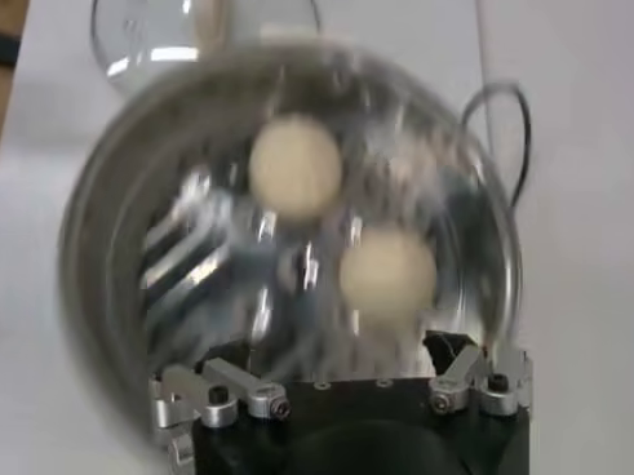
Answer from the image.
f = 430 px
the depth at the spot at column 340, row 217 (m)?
0.353 m

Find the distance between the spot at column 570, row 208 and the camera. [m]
0.526 m

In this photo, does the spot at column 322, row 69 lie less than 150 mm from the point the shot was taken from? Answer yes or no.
No

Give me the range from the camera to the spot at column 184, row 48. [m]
0.521 m

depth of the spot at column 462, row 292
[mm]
327 mm

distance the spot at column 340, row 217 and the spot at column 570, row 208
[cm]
34.2 cm

